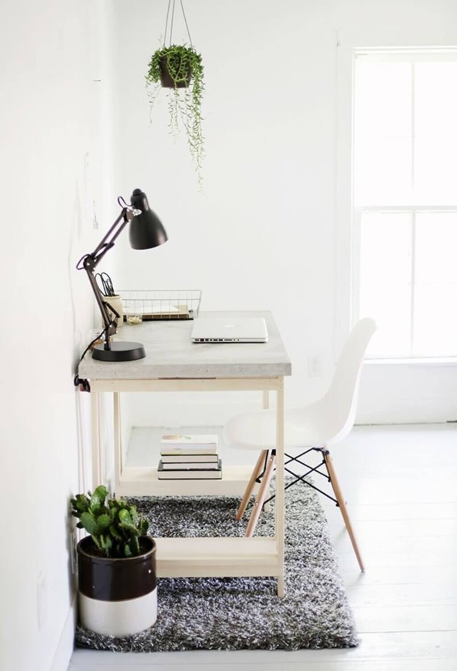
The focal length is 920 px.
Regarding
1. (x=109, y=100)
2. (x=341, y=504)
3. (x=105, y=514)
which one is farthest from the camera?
(x=109, y=100)

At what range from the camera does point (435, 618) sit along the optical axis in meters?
2.76

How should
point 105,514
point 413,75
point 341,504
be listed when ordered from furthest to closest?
point 413,75 → point 341,504 → point 105,514

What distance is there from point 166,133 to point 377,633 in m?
2.90

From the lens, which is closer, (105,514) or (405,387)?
(105,514)

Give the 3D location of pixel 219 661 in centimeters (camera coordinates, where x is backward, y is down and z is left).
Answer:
(-254, 90, 3)

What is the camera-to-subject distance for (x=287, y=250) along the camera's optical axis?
190 inches

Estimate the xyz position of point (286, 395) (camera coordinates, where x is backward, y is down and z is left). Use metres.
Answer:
(-4.95, 0.32, -0.31)

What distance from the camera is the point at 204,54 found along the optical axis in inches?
184

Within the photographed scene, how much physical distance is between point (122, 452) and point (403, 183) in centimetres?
211

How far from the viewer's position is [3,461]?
1.80 m

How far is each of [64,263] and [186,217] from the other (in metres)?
2.26

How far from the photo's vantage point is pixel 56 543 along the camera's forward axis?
7.92 feet

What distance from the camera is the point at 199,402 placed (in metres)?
4.93

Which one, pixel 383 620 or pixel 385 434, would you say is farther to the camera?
pixel 385 434

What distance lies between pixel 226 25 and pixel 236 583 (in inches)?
114

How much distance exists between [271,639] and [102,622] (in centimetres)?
49

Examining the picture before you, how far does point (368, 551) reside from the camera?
328 centimetres

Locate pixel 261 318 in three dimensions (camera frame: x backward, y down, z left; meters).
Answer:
(-3.45, -0.06, -0.12)

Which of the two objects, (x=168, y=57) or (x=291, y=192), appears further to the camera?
(x=291, y=192)

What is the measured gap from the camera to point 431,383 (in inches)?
196

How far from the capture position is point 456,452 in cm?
447

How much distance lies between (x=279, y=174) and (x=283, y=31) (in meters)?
0.72
